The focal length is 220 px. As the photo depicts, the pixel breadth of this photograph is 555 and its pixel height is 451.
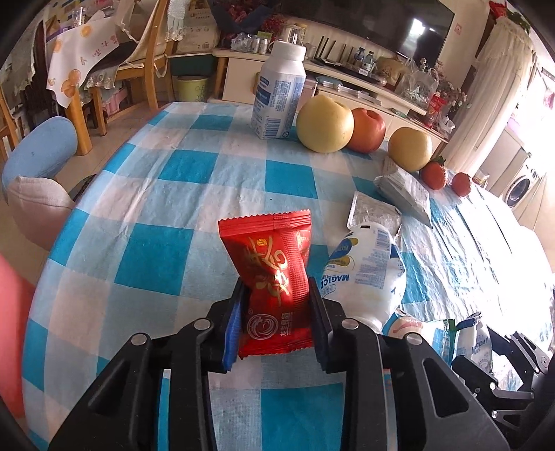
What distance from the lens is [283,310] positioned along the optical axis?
10.0 centimetres

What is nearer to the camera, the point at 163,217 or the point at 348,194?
the point at 163,217

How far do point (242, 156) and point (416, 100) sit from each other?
155.0cm

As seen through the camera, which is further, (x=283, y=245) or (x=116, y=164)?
(x=116, y=164)

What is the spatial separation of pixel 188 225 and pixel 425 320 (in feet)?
0.754

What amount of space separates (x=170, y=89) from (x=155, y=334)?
62.40 inches

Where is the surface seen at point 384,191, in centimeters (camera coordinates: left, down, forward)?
(-12.8, -4.1, 23.3)

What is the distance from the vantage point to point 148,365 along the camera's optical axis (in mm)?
53

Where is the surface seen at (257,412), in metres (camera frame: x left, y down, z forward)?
(0.012, 0.112, 0.093)

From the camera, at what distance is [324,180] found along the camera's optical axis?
24.4cm

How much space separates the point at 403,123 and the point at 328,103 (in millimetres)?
1392

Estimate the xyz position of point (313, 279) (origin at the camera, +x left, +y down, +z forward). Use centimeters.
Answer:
(-1.9, 2.9, 11.2)

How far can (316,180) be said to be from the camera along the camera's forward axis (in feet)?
0.788

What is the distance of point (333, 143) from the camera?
0.845 feet

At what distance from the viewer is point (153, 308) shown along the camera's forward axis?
0.119m

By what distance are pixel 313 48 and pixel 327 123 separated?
1379 millimetres

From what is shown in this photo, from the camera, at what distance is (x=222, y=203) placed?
0.190m

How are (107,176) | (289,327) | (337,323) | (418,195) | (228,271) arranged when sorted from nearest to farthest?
(337,323) → (289,327) → (228,271) → (107,176) → (418,195)

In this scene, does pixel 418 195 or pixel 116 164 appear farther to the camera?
pixel 418 195

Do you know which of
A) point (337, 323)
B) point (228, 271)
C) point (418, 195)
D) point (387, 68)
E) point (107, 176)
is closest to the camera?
point (337, 323)

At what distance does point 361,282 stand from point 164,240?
0.144 meters

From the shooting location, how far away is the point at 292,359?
0.392 feet

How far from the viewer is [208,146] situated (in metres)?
0.243
